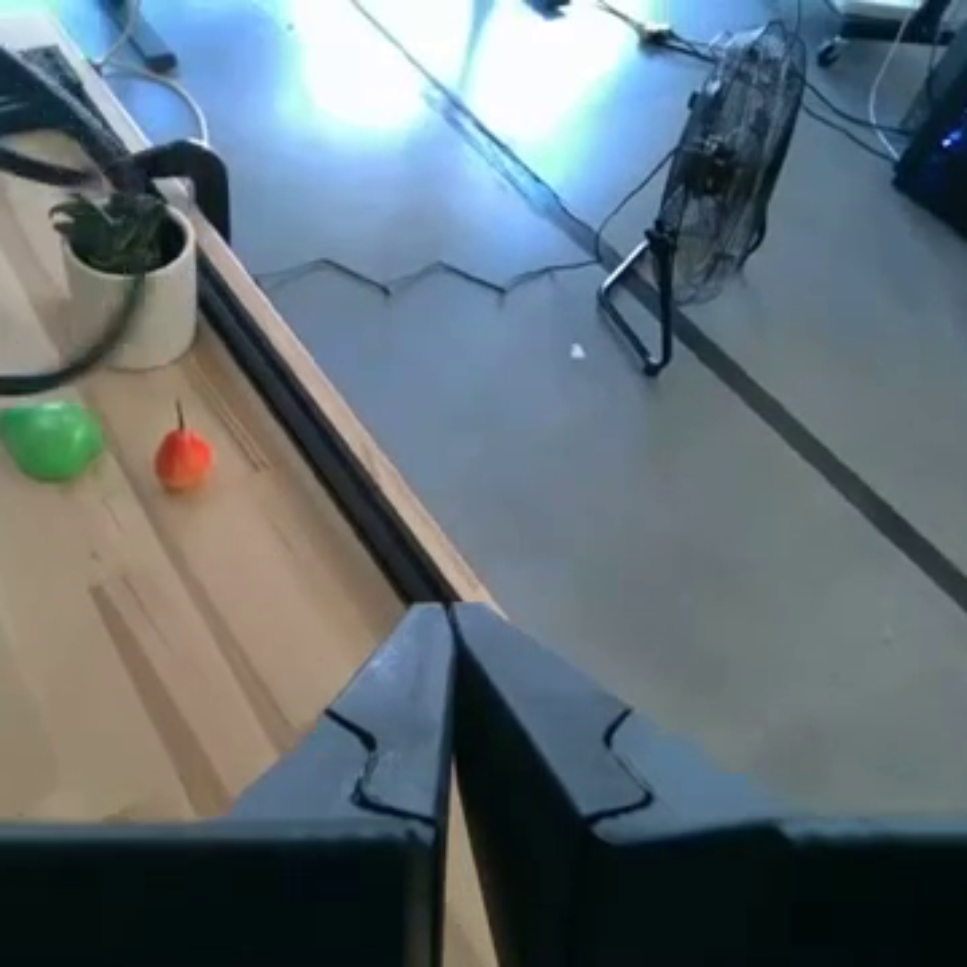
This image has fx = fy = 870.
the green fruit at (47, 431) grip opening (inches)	2.0
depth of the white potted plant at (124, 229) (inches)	19.4
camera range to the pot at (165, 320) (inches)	20.3
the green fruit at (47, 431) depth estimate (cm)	47.7
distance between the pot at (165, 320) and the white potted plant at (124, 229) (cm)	5.6
